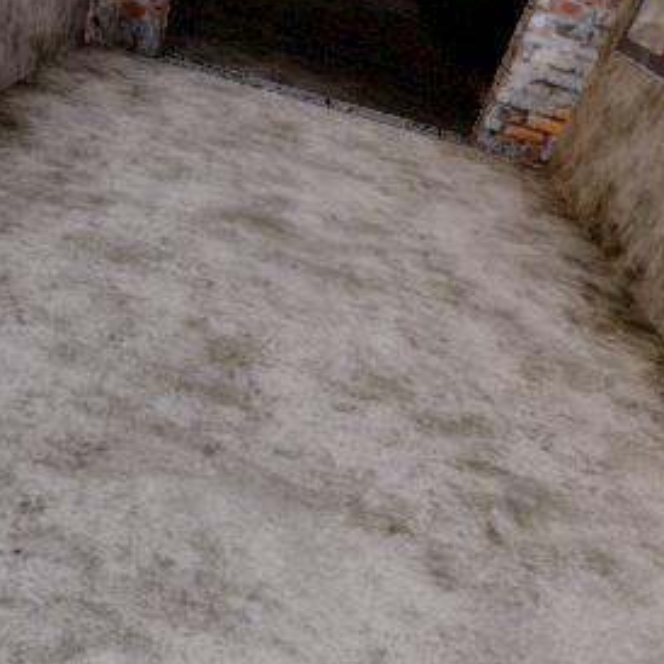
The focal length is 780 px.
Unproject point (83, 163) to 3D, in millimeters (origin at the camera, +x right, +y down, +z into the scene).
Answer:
(-1179, -773, 3664)

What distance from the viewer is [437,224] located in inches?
174

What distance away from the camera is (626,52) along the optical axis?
5.58 m

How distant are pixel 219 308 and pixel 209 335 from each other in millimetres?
212

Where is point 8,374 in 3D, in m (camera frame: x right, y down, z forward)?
(-0.91, 0.11, 2.06)

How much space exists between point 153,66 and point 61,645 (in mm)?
5029

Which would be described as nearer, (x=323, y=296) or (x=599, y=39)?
(x=323, y=296)

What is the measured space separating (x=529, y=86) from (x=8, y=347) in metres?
4.77

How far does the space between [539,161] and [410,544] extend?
4.77 m

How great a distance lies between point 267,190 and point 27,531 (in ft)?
9.11

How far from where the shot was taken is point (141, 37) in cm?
583

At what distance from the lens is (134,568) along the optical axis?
62.9 inches

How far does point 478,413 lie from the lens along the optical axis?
8.97 feet

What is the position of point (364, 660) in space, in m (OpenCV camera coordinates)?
(0.07, 0.70, 1.60)

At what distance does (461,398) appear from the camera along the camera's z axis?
9.15 feet

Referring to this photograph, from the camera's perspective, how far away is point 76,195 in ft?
10.9

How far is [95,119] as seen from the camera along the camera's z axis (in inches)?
169

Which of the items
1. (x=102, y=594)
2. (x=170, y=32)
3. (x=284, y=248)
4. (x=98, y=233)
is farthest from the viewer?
(x=170, y=32)

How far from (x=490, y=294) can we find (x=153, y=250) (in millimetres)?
1551

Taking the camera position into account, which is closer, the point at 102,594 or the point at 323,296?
the point at 102,594

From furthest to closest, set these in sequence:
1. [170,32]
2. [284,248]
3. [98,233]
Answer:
[170,32]
[284,248]
[98,233]

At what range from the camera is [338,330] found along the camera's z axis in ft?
9.68
